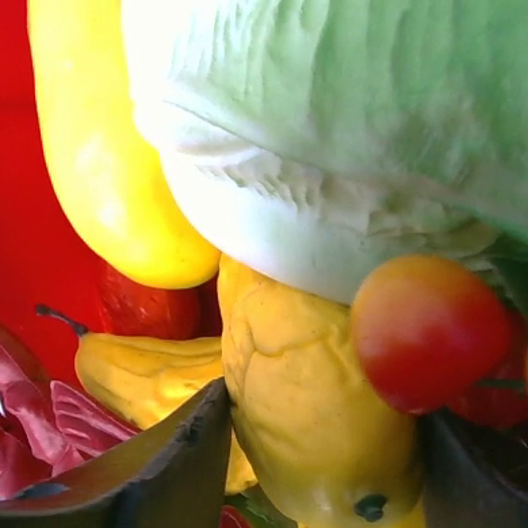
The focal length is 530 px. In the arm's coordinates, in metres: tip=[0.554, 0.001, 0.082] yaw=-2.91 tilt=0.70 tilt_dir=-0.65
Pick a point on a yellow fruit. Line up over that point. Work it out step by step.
Yellow fruit: pixel (309, 406)
Where the gripper would land: (324, 388)
Gap right in the image ~ 0.014 m (as if seen from straight overhead; perspective puts the point's pixel left of the landing spot)
Gap up in the image ~ 0.013 m (as if seen from straight overhead; perspective puts the point's pixel below the landing spot)
Image right, in the arm's axes = (cos(yaw), sin(yaw)) = (cos(-2.91), sin(-2.91)) = (-0.973, -0.230)
Image up, in the arm's axes = (-sin(yaw), cos(yaw)) = (0.230, -0.973)
Move = gap right * image right + gap up * image up = 0.014 * (-0.973, -0.230) + 0.013 * (0.230, -0.973) = (-0.011, -0.016) m
Goal = tip + move = (0.554, 0.001) + (-0.011, -0.016) = (0.543, -0.015) m
Distance to move = sqrt((-0.011)**2 + (-0.016)**2) = 0.019 m
Already lined up (within 0.02 m)? 0.019 < 0.02, so yes
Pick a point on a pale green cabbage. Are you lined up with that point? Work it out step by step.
Pale green cabbage: pixel (498, 122)
Where the gripper would land: (324, 388)
Gap right in the image ~ 0.051 m
Gap up in the image ~ 0.070 m
Image right, in the arm's axes = (cos(yaw), sin(yaw)) = (cos(-2.91), sin(-2.91)) = (-0.973, -0.230)
Image up, in the arm's axes = (-sin(yaw), cos(yaw)) = (0.230, -0.973)
Move = gap right * image right + gap up * image up = 0.051 * (-0.973, -0.230) + 0.070 * (0.230, -0.973) = (-0.034, -0.080) m
Goal = tip + move = (0.554, 0.001) + (-0.034, -0.080) = (0.520, -0.079) m
Distance to move = sqrt((-0.034)**2 + (-0.080)**2) = 0.087 m
Lined up (within 0.02 m)? 0.087 >= 0.02, so no
